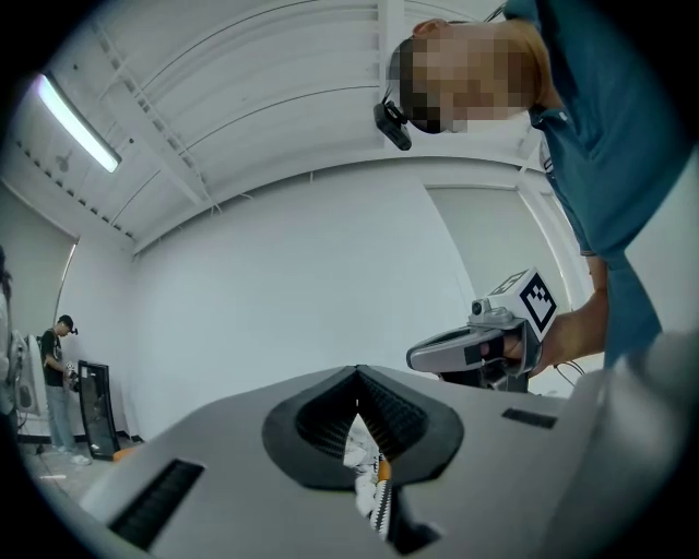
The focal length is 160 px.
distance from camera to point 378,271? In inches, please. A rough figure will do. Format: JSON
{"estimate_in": 42}
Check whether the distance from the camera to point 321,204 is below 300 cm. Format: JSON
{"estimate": true}
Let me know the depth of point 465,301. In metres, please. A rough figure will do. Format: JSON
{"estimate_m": 0.96}
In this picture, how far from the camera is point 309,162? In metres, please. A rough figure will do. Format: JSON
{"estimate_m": 1.31}
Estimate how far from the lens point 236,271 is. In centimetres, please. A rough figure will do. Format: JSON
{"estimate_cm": 120}
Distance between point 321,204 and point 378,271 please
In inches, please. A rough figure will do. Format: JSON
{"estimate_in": 30}
